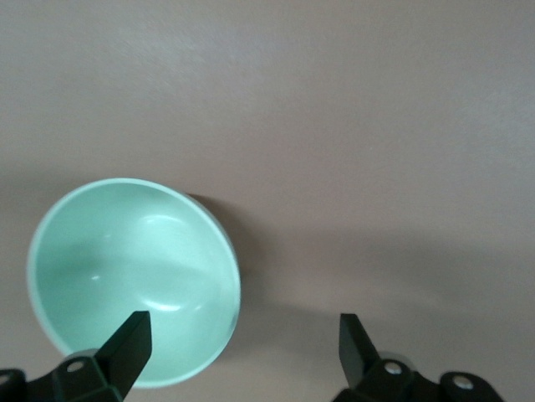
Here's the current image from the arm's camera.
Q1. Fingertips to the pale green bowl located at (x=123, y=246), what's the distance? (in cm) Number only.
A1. 13.0

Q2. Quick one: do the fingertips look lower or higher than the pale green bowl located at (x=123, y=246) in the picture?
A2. lower

